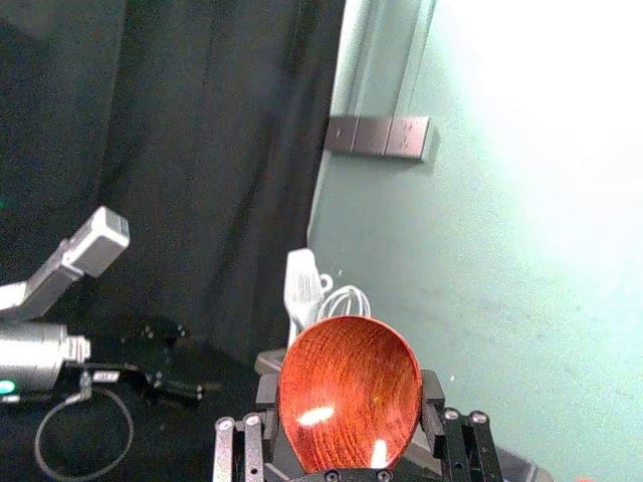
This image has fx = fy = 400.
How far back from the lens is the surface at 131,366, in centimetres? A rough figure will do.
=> 38 centimetres
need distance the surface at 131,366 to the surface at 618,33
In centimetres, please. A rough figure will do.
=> 91 centimetres
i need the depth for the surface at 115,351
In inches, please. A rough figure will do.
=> 15 inches
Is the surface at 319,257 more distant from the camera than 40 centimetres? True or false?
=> true
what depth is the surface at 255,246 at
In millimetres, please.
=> 959 millimetres
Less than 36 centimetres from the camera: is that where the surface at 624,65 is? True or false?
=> false
